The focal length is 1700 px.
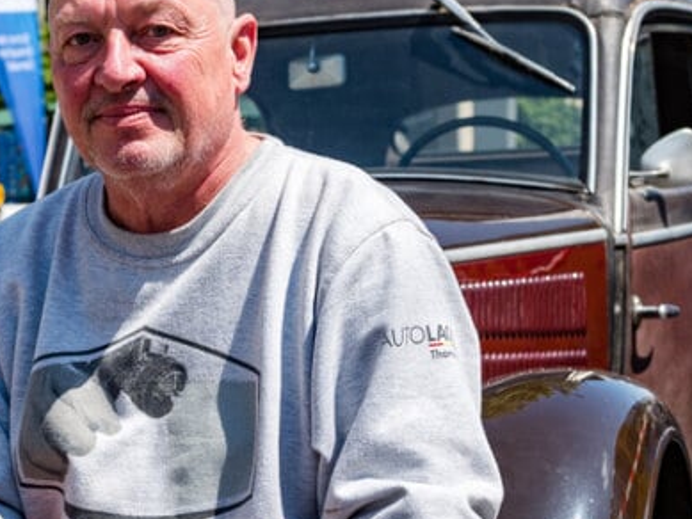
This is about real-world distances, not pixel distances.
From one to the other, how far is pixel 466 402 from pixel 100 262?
548 mm

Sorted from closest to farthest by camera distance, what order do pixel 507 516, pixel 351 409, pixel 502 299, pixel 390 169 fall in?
1. pixel 351 409
2. pixel 507 516
3. pixel 502 299
4. pixel 390 169

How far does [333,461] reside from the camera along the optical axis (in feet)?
7.02

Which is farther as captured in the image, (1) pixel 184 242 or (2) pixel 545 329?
(2) pixel 545 329

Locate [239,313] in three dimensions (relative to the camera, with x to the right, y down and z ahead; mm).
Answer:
(-139, 71, 2224)

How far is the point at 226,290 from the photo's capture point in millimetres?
2242

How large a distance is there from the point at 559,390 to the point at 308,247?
929mm

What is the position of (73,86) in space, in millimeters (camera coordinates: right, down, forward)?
(-368, -235, 2297)

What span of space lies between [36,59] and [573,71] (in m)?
11.1

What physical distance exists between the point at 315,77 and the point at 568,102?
2.05ft

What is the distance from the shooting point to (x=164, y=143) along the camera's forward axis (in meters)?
2.25

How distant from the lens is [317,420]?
2.16m

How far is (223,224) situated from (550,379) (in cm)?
102

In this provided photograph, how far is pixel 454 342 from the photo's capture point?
2157 millimetres

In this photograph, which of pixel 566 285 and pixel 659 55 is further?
pixel 659 55

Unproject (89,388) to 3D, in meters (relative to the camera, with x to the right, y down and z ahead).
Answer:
(-0.34, 0.17, 2.24)

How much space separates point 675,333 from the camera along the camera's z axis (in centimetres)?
430

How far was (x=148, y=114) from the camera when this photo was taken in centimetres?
226

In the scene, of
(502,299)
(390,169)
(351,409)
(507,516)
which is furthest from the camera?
(390,169)

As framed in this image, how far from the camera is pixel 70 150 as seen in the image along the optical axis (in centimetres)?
437

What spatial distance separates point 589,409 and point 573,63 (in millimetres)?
1537

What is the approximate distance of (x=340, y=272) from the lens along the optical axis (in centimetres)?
219
